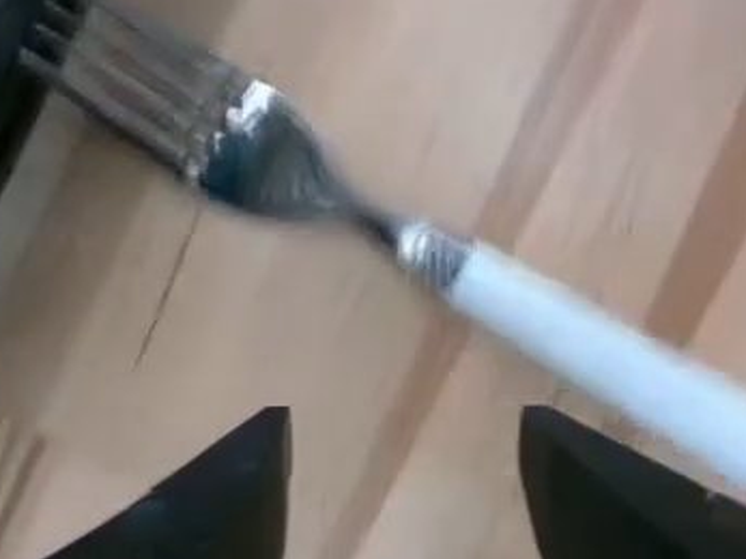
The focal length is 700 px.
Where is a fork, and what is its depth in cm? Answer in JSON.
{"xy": [201, 115], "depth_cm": 12.4}
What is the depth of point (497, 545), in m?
0.138
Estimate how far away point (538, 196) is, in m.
0.132
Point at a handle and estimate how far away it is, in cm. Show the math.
Position in the image: (669, 390)
Edge pixels: (604, 400), (644, 334)
Size in the image = √((644 − 604)² + (400 − 334)²) = 77 px
Actual size ≈ 1.5 cm
Depth = focal length × actual size / size in the image = 700 × 1.5 / 77 = 13.6 cm
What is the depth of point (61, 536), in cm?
13.2
